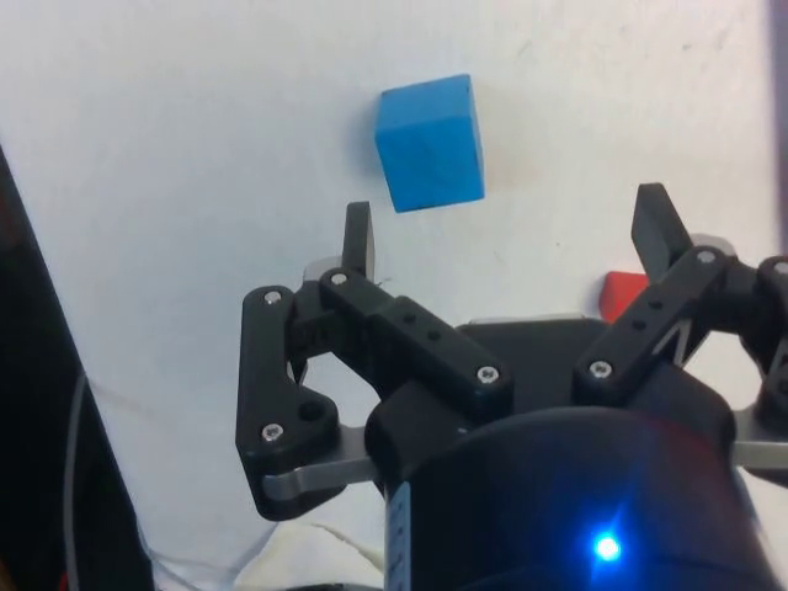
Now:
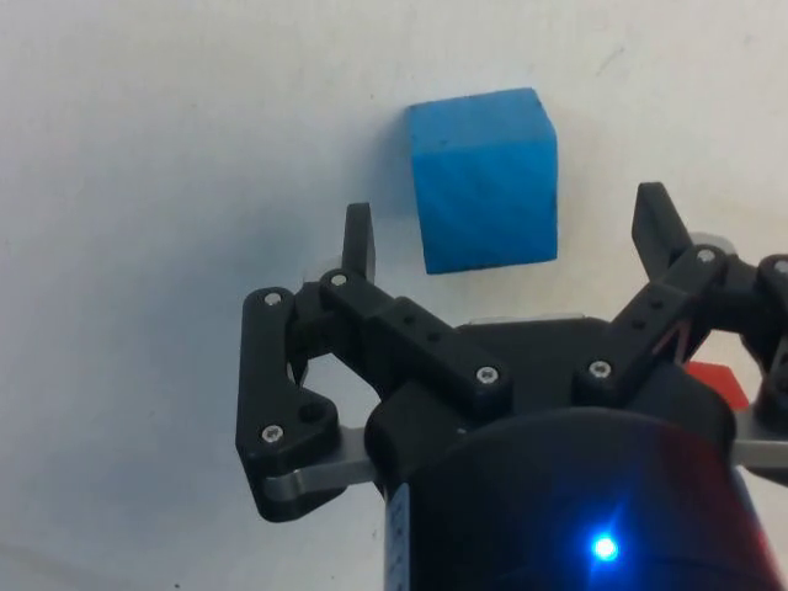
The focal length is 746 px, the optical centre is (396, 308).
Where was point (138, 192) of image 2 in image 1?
[200, 163]
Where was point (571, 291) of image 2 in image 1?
[521, 221]
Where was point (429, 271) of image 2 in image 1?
[397, 211]
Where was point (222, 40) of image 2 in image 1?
[248, 54]
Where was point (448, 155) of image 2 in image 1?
[398, 131]
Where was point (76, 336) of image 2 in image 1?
[166, 268]
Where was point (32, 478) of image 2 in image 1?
[143, 374]
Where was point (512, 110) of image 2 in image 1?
[449, 93]
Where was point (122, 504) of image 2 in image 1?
[208, 393]
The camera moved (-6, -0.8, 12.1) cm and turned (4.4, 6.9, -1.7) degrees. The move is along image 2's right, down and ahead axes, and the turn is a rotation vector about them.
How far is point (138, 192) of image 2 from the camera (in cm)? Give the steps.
Match in image 1: (200, 163)
Lens distortion: small
Without the rotation = (200, 163) rotated by (-4.4, -6.9, 1.7) degrees = (107, 210)
Shift in x = 107 - 138 = -31 px
Pixels from centre = 107 - 396 = -289 px
Depth = (focal length * move right - pixels from centre * move ahead) / shift = (746 * (-6) - (-289) * 12.1) / (-31) = (-4476 - (-3496.9)) / (-31) = -979.1 / (-31) = 31.6 cm
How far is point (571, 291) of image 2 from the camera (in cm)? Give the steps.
Match in image 1: (521, 221)
Lens distortion: small
Without the rotation = (521, 221) rotated by (-4.4, -6.9, 1.7) degrees = (431, 282)
Shift in x = 431 - 571 = -140 px
Pixels from centre = 431 - 396 = 35 px
Depth = (focal length * move right - pixels from centre * move ahead) / shift = (746 * (-6) - 35 * 12.1) / (-140) = (-4476 - 423.5) / (-140) = -4899.5 / (-140) = 35.0 cm
